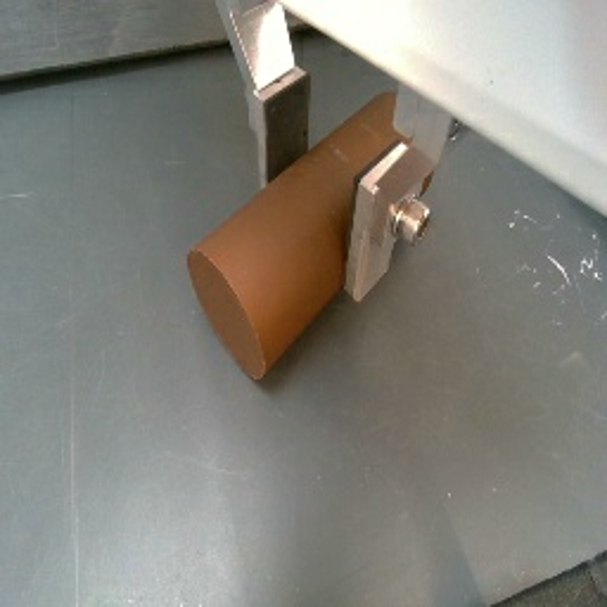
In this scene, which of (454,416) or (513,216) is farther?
(513,216)

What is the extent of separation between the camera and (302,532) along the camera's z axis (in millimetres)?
117

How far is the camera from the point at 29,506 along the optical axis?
11.7 centimetres

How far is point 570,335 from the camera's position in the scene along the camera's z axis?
6.05 inches

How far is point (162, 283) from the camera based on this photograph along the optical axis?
0.157 m

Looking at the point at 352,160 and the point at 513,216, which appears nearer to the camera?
the point at 352,160

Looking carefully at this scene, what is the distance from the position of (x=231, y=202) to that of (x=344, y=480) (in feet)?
0.359

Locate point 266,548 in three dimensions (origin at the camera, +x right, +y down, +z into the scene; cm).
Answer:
(-0.9, 5.6, 11.4)

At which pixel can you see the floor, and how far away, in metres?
[243, 423], 0.132 metres

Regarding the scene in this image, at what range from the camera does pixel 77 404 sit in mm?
132

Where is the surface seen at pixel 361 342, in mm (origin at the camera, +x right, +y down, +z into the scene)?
(26, 11, 148)

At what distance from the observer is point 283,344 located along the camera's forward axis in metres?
0.127

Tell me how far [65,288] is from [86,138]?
0.076 metres

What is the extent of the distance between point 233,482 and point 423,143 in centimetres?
9.9

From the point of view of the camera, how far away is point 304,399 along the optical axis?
5.38 inches

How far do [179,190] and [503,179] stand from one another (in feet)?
0.554

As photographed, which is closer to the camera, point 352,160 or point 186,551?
point 186,551

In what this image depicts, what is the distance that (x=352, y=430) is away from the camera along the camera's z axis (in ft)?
0.434
